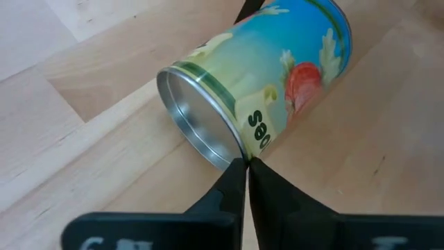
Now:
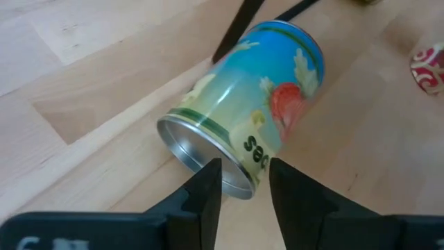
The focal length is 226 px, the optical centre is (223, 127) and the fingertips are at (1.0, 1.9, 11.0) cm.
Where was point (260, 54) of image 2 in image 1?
[287, 24]
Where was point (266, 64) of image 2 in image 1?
[291, 37]
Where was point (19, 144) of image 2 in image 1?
[37, 121]
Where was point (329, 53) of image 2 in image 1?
[356, 27]
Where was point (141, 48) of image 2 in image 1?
[155, 24]
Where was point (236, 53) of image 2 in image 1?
[261, 16]
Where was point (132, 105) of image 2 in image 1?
[148, 82]
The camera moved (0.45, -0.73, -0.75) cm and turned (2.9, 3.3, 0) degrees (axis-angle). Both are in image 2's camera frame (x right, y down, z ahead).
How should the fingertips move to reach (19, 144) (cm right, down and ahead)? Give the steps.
Match in image 1: (37, 121)
Lens distortion: small
With the camera's turn undone = (37, 121) rotated by (-2.9, -3.3, 0) degrees = (14, 132)
Disparity in y = 132 - 144 = -12 px
Pixels from centre = 132 - 127 = 5 px
Depth = (focal length * move down - pixels from centre * move ahead) / disparity = (226 * (-0.73) - 5 * (-0.75)) / (-12) = (-164.98 - (-3.75)) / (-12) = -161.23 / (-12) = 13.4 cm
Right of the camera ~ -12.4 cm
Down from the camera ~ 1.0 cm
From the fingertips = (right, down, depth) - fingertips = (-12.4, 1.0, 13.4) - (1.0, 1.9, 11.0) = (-13.4, -0.9, 2.4) cm
Between the fingers? no
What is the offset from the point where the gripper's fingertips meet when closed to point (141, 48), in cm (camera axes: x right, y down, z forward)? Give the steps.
Match in image 1: (155, 24)
Lens distortion: small, but there's too little parallax to triangulate reliably
Depth ~ 17.6 cm
Right of the camera = (x - centre x) * depth / focal length = (141 - 223) * 17.6 / 226 = -6.4 cm
Down from the camera = (y - centre y) * depth / focal length = (48 - 127) * 17.6 / 226 = -6.2 cm
From the fingertips = (right, down, depth) - fingertips = (-6.4, -6.2, 17.6) - (1.0, 1.9, 11.0) = (-7.4, -8.1, 6.6) cm
Between the fingers? no
